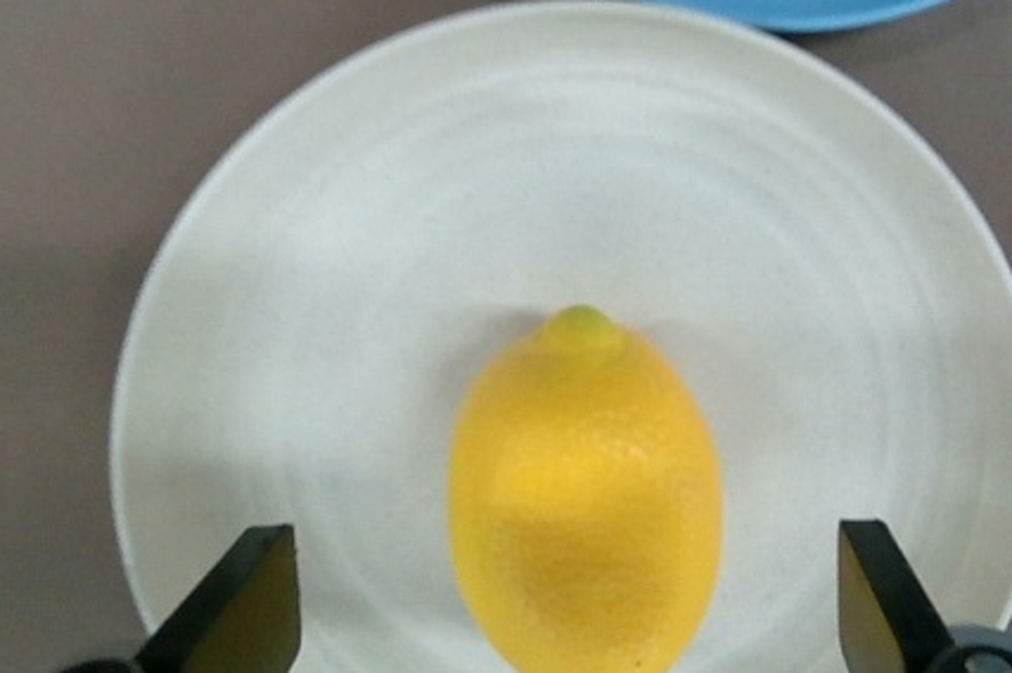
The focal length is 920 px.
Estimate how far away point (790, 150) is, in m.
0.23
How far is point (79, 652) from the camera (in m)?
0.25
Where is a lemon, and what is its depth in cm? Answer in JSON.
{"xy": [584, 505], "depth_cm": 18.7}
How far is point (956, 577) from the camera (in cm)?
23.4
